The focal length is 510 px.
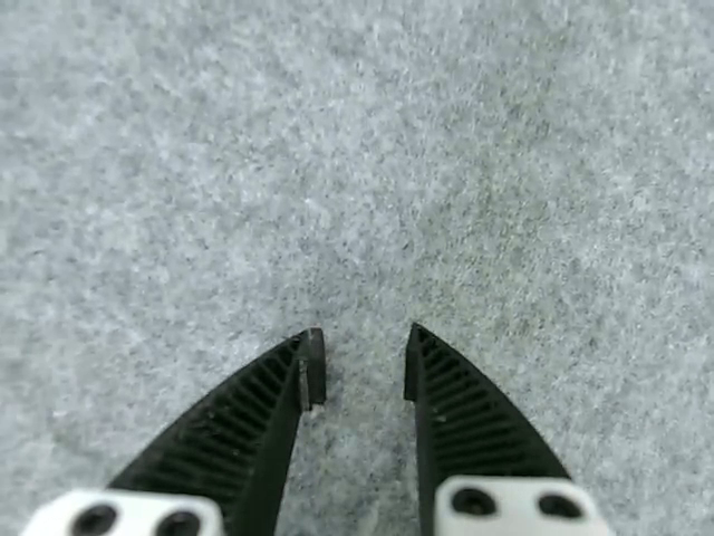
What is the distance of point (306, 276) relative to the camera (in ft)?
0.43

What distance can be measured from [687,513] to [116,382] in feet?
0.60

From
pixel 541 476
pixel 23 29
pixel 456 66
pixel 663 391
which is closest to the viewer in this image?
pixel 541 476

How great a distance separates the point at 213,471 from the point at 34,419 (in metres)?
0.06

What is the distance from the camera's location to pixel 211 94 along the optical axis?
12.6cm

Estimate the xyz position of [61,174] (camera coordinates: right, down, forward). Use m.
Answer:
(-0.067, -0.021, 0.120)

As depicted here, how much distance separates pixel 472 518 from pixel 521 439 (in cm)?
2.2

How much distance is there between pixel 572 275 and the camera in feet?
0.50

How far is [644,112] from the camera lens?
154 millimetres

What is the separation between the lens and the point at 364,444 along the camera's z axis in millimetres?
140

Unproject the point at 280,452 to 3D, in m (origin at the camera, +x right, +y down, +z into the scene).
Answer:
(-0.013, 0.038, 0.102)

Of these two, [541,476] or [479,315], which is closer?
[541,476]

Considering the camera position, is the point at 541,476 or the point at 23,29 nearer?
the point at 541,476

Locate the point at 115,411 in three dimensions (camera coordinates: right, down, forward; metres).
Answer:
(-0.055, 0.036, 0.122)

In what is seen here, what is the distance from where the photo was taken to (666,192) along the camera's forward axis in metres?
0.16

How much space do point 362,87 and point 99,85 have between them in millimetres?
64

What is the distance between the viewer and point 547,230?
0.15 m

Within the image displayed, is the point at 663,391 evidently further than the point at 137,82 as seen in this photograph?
Yes

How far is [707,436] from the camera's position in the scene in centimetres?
16.8

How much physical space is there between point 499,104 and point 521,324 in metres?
0.06

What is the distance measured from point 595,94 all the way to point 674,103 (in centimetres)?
2.9

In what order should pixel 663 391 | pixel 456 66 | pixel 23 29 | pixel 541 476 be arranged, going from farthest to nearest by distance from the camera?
1. pixel 663 391
2. pixel 456 66
3. pixel 23 29
4. pixel 541 476

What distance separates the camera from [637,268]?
157 millimetres
